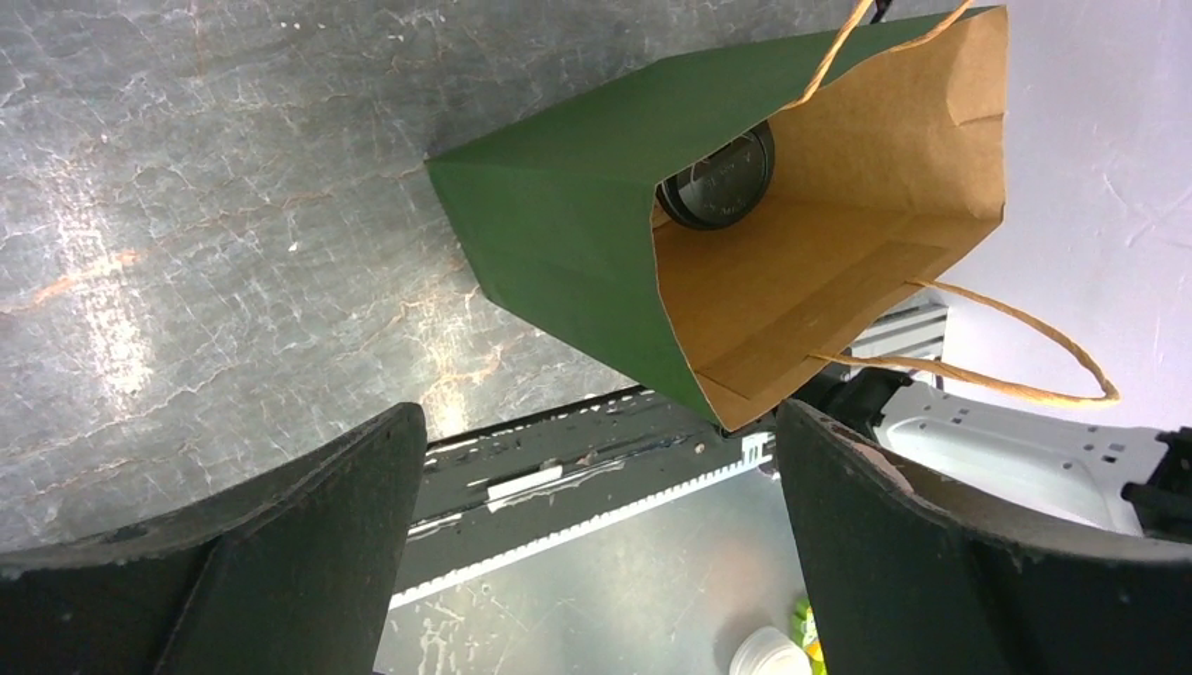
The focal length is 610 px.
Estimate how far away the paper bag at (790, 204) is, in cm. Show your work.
Actual span ≈ 28.3 cm
Edge pixels: (524, 318), (1001, 115)
Apparent span = sqrt((1001 - 524)^2 + (318 - 115)^2) = 518 px
Depth = focal length * actual span / apparent span = 610 * 28.3 / 518 = 33.3 cm
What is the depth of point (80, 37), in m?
0.314
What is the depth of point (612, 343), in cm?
29.5
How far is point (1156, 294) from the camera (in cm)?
62.7
